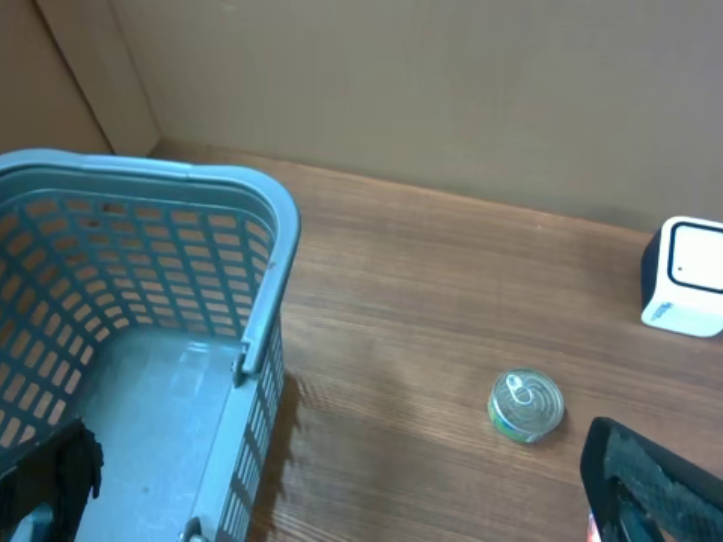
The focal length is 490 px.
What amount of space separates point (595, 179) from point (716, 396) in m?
0.31

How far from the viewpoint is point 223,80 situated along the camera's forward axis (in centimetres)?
73.6

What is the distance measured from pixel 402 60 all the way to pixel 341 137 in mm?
169

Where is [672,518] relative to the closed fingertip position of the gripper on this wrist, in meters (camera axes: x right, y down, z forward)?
(0.051, 0.002, -0.023)

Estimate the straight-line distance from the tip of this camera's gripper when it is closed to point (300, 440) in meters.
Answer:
0.48

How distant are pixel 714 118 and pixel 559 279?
256mm

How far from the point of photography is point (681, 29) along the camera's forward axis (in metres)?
0.52

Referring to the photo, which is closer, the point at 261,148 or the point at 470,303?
the point at 470,303

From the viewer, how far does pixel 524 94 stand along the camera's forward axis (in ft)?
2.06

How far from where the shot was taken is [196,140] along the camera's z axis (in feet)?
2.81

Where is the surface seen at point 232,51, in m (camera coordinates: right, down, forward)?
(-0.186, -0.316, 0.692)

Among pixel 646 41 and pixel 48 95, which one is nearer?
pixel 646 41

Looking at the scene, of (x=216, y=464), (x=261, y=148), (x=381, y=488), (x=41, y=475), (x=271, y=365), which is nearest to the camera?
(x=41, y=475)

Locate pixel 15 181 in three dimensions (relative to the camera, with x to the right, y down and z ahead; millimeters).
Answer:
(-303, -79, 411)

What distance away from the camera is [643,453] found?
0.258 ft

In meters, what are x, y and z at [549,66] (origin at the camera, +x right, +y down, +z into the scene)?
(0.224, -0.244, 0.592)

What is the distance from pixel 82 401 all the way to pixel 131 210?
9.97 inches

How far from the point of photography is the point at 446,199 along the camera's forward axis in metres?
0.77

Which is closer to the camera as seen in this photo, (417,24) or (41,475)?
(41,475)

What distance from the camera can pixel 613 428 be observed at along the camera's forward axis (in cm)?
8.7

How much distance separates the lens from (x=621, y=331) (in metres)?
0.63

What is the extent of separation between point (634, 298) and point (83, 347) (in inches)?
27.15

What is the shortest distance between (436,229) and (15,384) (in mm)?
552

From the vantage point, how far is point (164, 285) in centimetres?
51.5

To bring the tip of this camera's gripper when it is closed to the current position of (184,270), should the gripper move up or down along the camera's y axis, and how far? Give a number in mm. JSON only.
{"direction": "up", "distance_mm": 35}

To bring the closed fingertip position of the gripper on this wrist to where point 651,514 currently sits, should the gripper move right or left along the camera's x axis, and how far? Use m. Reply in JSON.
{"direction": "right", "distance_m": 0.051}

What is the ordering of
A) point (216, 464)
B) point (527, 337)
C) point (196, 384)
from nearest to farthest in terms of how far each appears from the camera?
point (216, 464) < point (196, 384) < point (527, 337)
